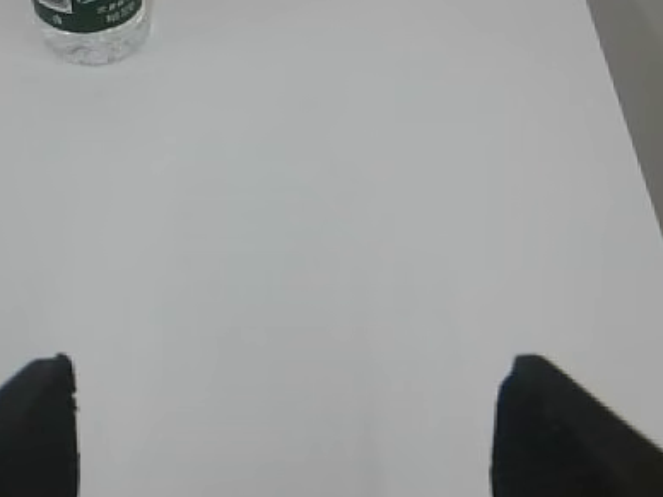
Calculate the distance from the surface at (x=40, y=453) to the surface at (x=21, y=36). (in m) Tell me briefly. Around 0.397 m, point to point.
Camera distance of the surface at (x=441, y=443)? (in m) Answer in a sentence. The camera is 0.353 m from the surface at (x=441, y=443).
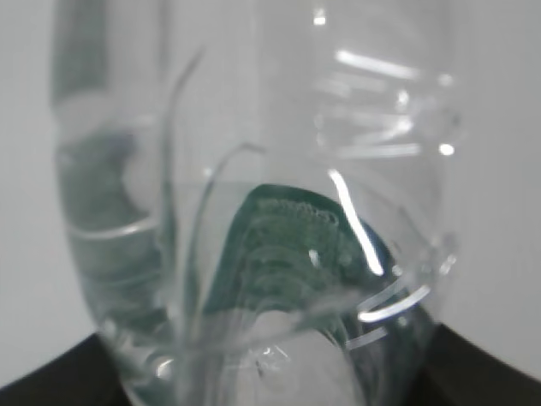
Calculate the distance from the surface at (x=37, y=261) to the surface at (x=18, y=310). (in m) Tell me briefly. Around 0.039 m, point to point.
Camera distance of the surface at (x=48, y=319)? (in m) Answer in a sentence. The camera is 0.371 m from the surface at (x=48, y=319).
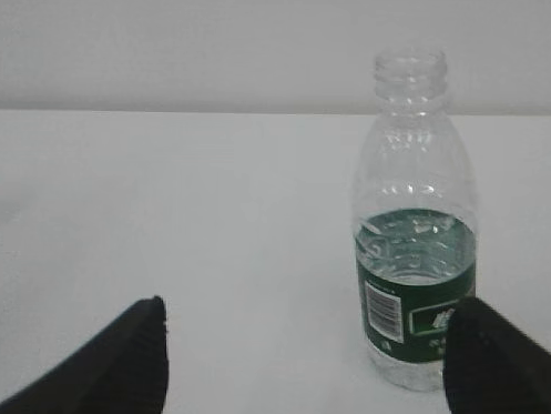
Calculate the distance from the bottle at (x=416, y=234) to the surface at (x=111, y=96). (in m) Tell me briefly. Around 0.546 m, point to point.
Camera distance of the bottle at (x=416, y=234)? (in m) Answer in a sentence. The camera is 0.238 m from the bottle at (x=416, y=234).
